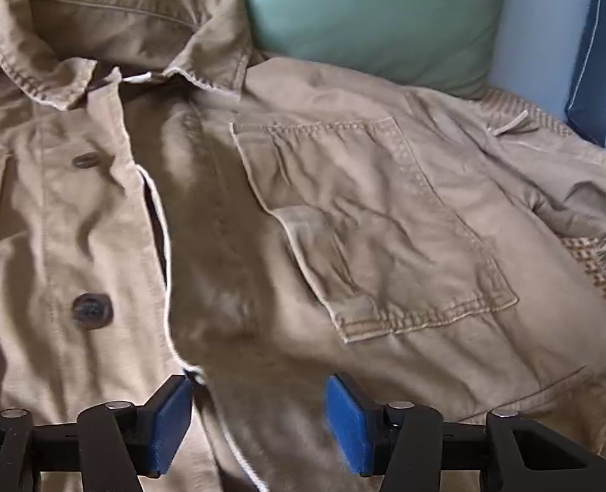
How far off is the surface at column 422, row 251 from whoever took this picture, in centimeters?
28.9 cm.
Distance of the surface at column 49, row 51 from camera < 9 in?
Nope.
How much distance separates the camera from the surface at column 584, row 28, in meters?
0.684 m.
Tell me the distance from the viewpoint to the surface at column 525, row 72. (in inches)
27.4 in.
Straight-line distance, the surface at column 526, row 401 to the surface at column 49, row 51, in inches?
15.3 in.
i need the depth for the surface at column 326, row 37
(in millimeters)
438 mm.
